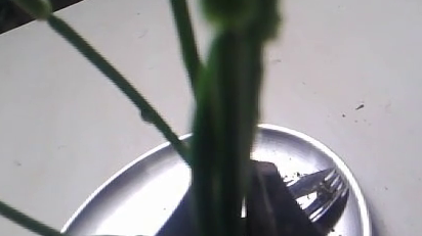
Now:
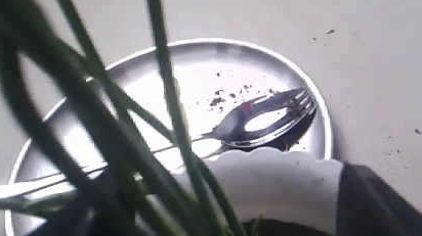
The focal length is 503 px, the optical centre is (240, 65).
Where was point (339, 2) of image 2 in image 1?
[366, 75]
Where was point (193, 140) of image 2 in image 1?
out of view
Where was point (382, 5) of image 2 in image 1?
[412, 75]
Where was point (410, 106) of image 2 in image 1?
out of view
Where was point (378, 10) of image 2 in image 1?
[408, 80]
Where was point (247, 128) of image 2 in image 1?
hidden
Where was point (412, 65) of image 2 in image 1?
out of view
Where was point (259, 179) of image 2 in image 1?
out of view
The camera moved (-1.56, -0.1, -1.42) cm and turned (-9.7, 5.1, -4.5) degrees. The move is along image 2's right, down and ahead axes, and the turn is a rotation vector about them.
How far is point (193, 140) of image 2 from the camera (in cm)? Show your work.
In image 1: out of view, so can't triangulate
Depth ≈ 32.2 cm
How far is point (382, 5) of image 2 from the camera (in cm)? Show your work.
In image 1: (412, 75)
Lens distortion: small
Corrected for the turn = (412, 75) rotated by (9.7, -5.1, 4.5) degrees = (367, 2)
Disparity in x = 367 - 382 = -15 px
Pixels from centre = 367 - 240 = 127 px
Depth = (focal length × move right - pixels from centre × move ahead) / disparity = (503 × (-1.56) - 127 × (-1.42)) / (-15) = (-784.68 - (-180.34)) / (-15) = -604.34 / (-15) = 40.3 cm
